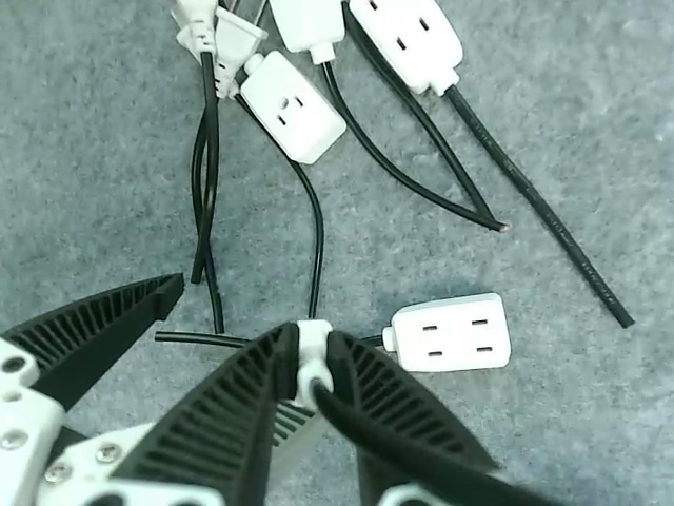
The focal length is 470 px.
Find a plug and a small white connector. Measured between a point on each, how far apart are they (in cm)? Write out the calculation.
Plug: pixel (450, 334), depth: about 20.9 cm
Small white connector: pixel (310, 25), depth: about 21.3 cm
Difference across the image: about 15.0 cm
Depth difference = 21.3 - 20.9 = 0.4 cm
Distance = sqrt(difference across the image^2 + depth difference^2) = sqrt(15.0^2 + 0.4^2) = 15.0 cm
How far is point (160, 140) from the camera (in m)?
0.269
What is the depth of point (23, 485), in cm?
9.8
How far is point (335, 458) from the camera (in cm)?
25.3
